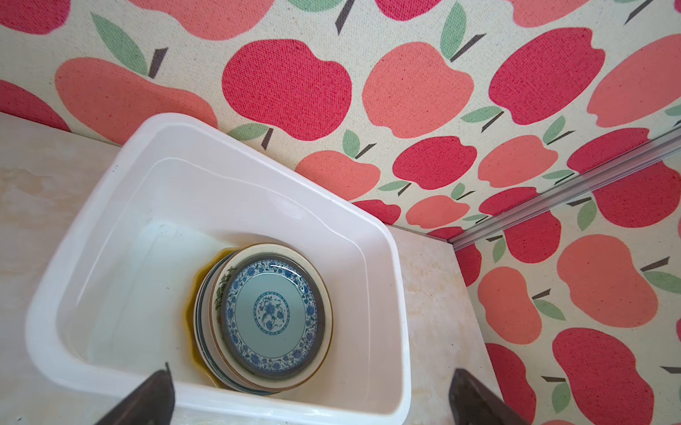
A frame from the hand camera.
The distance separating the surface at (x=118, y=60) and the blue-patterned plate @ (x=271, y=314) is roughly 34.2 centimetres.
Measured from the camera, the surface at (x=555, y=341) sits behind the surface at (x=166, y=180) by 40.5 centimetres.
Out of the surface at (x=562, y=401) and the blue-patterned plate @ (x=271, y=314), the one further from the camera is the surface at (x=562, y=401).
From the lens, the surface at (x=459, y=297) is about 79.4 centimetres away.
The surface at (x=623, y=118) has a depth from the camera of 60.2 centimetres.
The surface at (x=460, y=211) and the surface at (x=555, y=341) sit about 35.2 centimetres from each other.
In camera coordinates, the surface at (x=118, y=60) has a depth of 30.7 centimetres.
